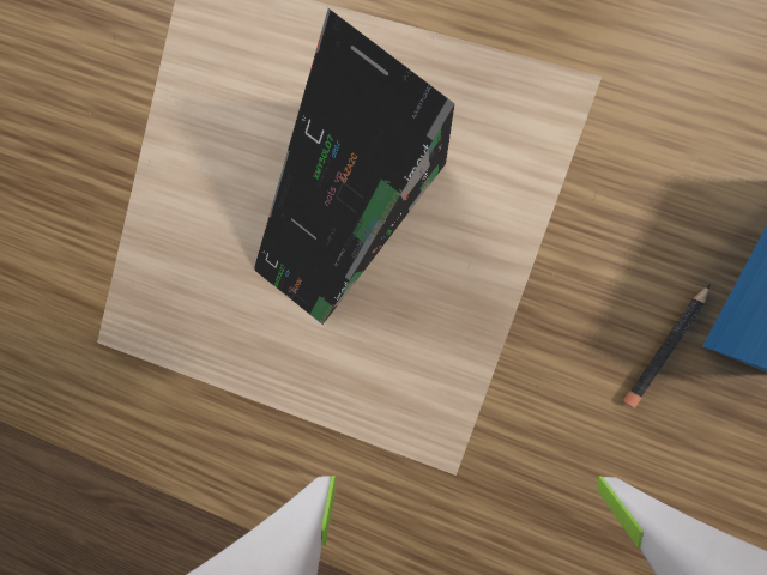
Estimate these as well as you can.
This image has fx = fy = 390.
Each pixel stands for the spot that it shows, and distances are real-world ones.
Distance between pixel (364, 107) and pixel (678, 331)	23.3 centimeters
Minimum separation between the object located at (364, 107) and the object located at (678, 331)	17.8 centimeters
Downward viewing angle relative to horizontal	81 deg
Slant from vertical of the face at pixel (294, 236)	53 deg
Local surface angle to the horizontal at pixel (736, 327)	90 deg
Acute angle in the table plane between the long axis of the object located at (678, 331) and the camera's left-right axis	62 deg
